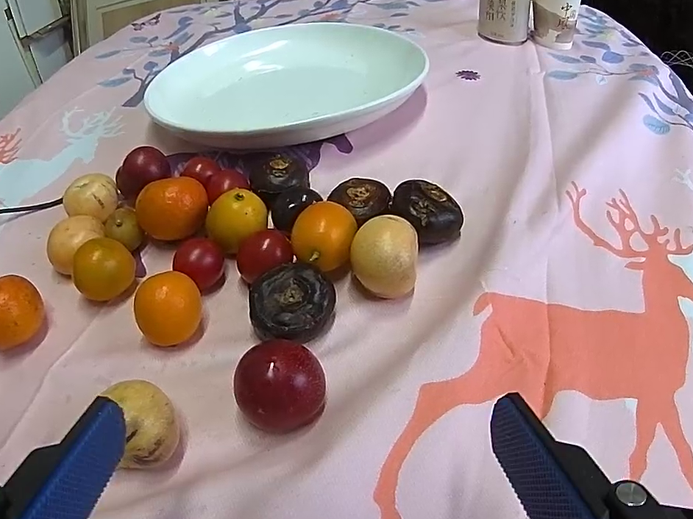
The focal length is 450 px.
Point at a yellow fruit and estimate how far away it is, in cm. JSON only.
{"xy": [382, 256], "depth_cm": 21.7}
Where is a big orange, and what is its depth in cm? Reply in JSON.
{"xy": [170, 206], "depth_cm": 25.9}
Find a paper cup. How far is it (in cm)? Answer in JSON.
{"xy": [555, 0], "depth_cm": 41.3}
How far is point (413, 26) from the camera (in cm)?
51.7
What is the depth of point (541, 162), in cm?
29.2
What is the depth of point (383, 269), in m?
0.22
